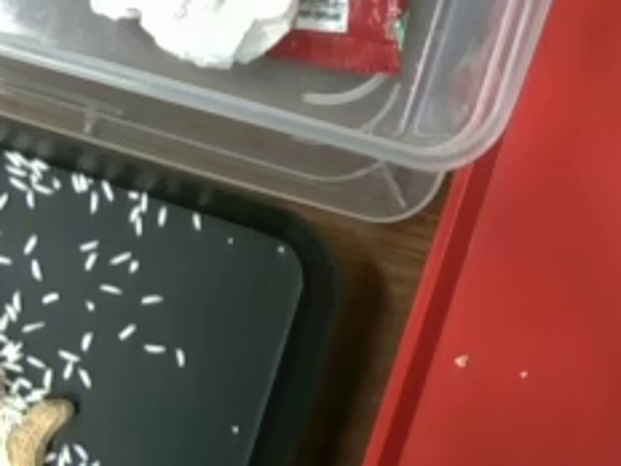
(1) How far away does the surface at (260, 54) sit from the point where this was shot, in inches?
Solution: 11.4 in
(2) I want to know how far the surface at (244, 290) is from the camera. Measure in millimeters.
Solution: 309 mm
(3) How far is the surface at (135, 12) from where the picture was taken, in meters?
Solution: 0.293 m
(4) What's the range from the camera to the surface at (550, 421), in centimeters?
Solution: 31.3 cm
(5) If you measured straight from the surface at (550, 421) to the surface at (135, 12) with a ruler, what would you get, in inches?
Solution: 7.9 in
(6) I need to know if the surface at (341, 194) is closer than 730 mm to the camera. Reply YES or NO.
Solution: YES
